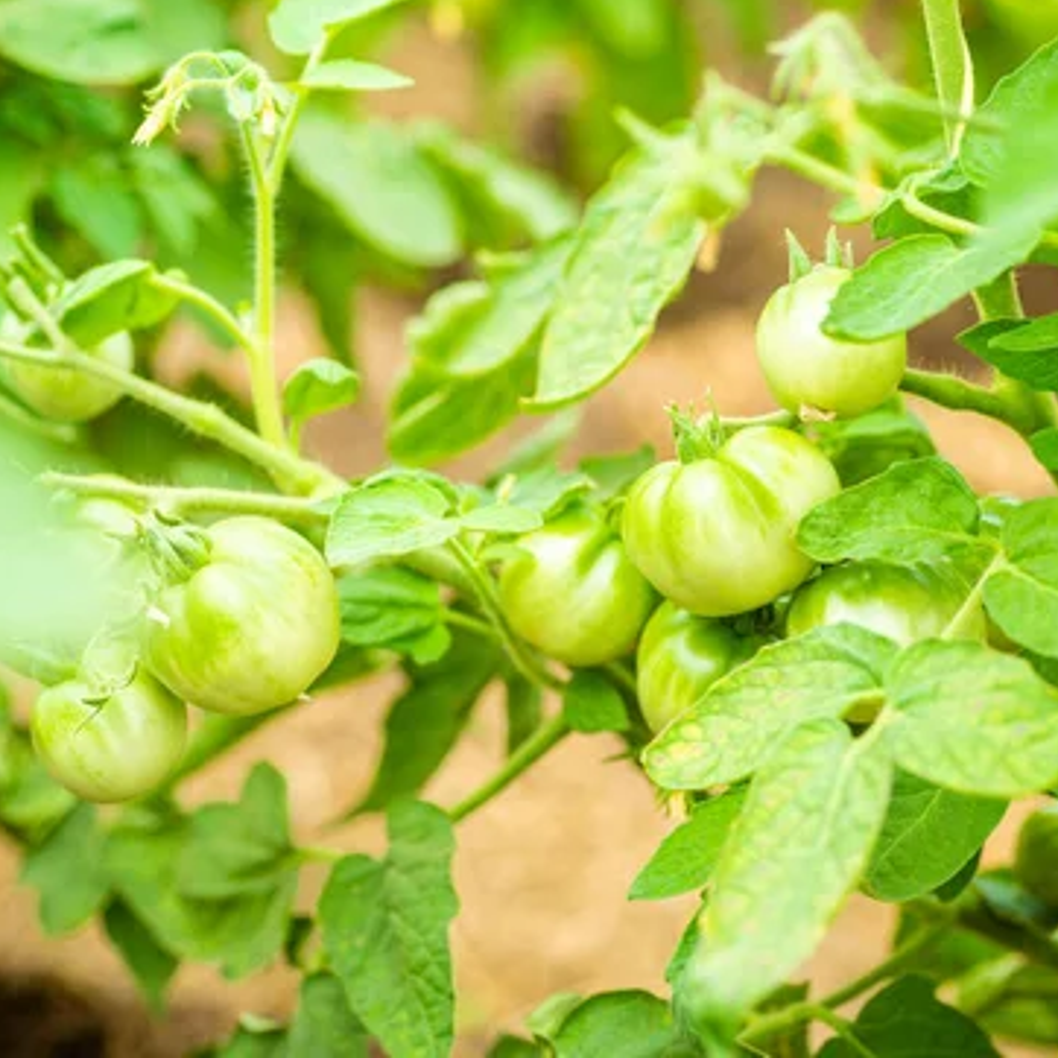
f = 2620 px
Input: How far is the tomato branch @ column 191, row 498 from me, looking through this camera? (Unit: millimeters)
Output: ~727 millimeters.
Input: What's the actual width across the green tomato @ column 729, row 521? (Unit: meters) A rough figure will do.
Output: ~0.06 meters.
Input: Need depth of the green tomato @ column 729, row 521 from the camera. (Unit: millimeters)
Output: ~688 millimeters.
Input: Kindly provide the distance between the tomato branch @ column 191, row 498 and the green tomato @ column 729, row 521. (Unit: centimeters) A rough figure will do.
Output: ~15 centimeters.
